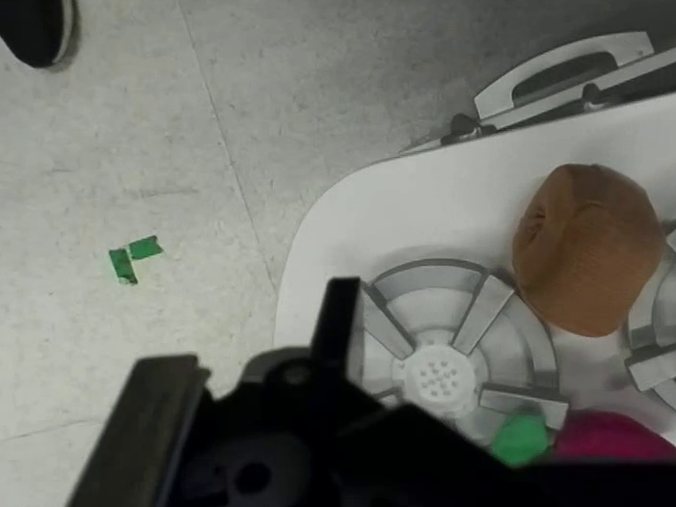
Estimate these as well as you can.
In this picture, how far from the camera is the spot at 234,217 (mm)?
Approximately 918mm.
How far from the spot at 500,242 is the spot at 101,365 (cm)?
Approximately 76.2cm.
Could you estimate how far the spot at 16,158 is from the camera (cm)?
Approximately 96.9cm.
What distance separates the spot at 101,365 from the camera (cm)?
Approximately 101.1cm.
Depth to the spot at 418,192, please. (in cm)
Approximately 39.0cm.
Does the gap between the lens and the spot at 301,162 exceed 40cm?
Yep.
